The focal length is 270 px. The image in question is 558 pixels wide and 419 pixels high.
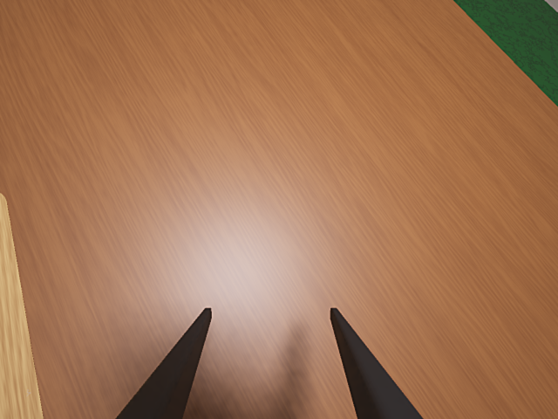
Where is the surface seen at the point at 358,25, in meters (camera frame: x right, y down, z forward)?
(0.110, -0.254, 0.368)

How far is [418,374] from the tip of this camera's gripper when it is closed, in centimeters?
15.1

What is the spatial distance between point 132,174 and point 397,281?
0.813 ft

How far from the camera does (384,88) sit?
332mm

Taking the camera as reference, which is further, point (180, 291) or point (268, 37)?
point (268, 37)

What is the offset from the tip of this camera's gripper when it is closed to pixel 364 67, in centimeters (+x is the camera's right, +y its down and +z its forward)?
(11.4, -24.0, 18.4)

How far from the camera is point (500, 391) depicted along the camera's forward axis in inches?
8.86

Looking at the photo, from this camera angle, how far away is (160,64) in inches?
10.61

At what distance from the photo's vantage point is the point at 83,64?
0.249 meters

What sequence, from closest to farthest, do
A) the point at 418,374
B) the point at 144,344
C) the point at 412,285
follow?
the point at 144,344 < the point at 418,374 < the point at 412,285

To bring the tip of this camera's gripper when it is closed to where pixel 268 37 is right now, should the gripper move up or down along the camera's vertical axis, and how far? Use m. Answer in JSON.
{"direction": "up", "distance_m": 0.265}

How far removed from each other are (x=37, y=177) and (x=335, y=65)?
0.321 m

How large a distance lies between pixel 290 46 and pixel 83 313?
33.6cm

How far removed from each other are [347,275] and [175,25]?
317 millimetres

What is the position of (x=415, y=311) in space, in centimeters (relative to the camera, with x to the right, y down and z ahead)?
(12.0, 8.9, 23.4)

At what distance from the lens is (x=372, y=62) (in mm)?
346

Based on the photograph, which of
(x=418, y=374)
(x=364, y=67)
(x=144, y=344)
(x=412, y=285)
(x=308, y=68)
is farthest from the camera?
(x=364, y=67)

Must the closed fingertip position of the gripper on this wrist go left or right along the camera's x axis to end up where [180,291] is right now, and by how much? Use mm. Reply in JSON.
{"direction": "left", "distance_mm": 68}

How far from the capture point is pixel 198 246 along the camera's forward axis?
21.3 cm

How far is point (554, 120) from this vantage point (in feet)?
1.285

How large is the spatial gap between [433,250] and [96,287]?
29.0cm

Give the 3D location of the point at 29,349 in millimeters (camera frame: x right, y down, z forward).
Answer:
(-156, 88, 167)

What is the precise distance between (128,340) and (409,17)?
535 mm

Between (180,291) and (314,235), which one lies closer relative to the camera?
(180,291)

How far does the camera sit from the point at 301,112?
0.288 metres

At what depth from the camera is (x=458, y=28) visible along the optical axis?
426 mm

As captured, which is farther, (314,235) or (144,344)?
(314,235)
